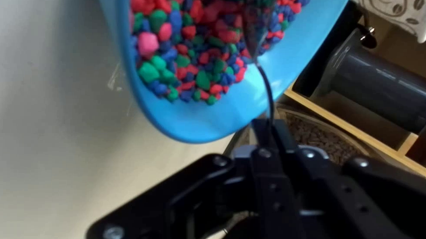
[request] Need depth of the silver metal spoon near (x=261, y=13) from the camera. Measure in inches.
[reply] 5.6 in
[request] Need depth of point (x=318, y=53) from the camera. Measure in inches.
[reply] 15.7 in
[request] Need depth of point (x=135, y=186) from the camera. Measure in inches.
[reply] 10.4 in
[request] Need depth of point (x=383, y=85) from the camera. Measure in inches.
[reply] 14.9 in
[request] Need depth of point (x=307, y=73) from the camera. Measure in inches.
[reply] 16.2 in
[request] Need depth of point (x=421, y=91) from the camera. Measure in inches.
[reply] 14.2 in
